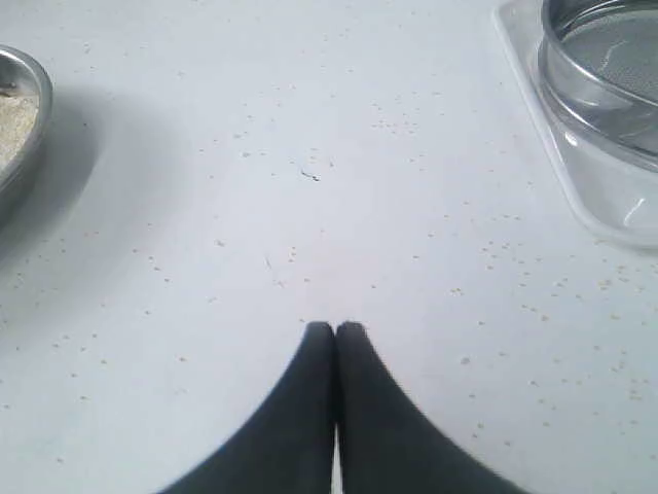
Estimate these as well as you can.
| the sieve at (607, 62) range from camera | 37.2 cm. |
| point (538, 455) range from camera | 20.8 cm. |
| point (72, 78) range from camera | 41.0 cm. |
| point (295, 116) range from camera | 36.3 cm. |
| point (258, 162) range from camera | 33.5 cm. |
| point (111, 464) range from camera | 21.7 cm. |
